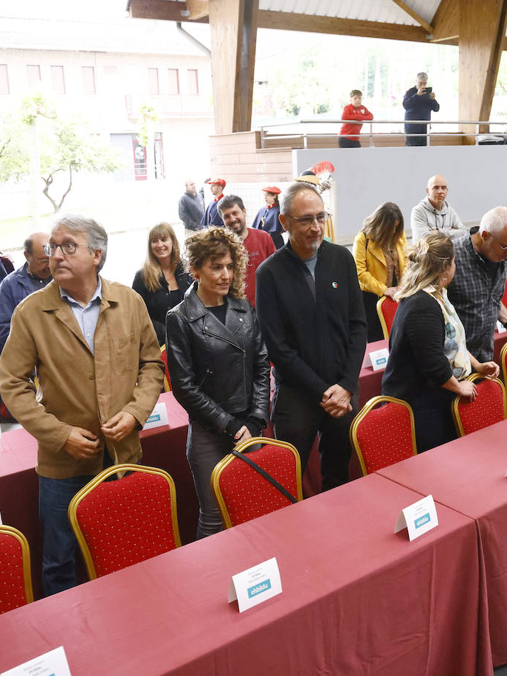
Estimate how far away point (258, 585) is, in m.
1.504
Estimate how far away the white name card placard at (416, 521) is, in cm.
176.2
